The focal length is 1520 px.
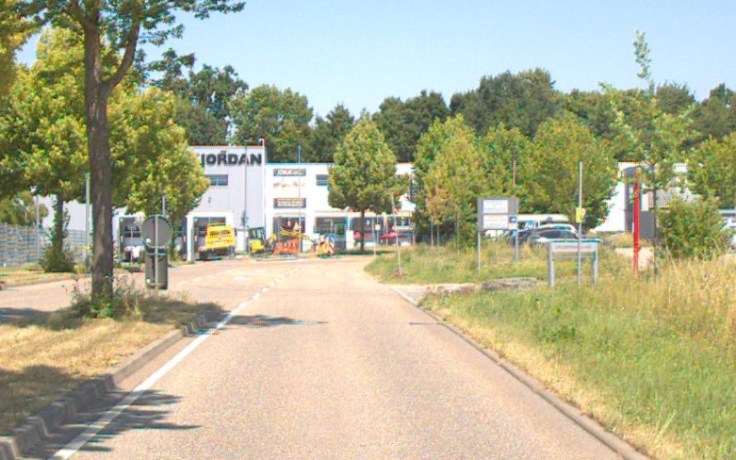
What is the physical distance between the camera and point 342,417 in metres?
12.2

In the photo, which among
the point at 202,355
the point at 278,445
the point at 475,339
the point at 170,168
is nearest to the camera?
the point at 278,445

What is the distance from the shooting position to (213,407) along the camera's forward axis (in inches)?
507

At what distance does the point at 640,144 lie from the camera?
27754 millimetres

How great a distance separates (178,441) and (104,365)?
4.80m

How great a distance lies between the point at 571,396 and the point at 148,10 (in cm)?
1329

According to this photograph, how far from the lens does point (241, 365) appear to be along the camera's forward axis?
56.2 feet

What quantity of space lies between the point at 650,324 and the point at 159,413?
8.84 m

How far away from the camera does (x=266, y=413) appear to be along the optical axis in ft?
41.1

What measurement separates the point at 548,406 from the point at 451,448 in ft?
9.31

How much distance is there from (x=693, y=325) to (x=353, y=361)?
14.0 ft

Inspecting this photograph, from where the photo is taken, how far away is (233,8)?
21.6 m

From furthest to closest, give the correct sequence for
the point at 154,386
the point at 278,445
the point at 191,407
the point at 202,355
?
1. the point at 202,355
2. the point at 154,386
3. the point at 191,407
4. the point at 278,445

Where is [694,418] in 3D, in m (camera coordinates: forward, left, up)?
(10.81, -2.31, -1.27)

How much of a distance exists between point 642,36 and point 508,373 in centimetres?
1311

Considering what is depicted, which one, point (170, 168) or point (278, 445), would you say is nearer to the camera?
point (278, 445)

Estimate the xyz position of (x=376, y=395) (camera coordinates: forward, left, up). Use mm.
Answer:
(13903, -76, -1436)

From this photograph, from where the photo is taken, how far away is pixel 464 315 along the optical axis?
26235 mm

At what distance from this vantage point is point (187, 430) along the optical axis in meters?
11.5

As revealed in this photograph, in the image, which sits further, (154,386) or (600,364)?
(600,364)

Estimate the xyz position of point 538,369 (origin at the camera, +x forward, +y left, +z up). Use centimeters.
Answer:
(1583, -178, -138)

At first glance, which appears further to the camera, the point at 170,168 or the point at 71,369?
the point at 170,168

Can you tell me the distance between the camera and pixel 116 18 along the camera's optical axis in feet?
69.4
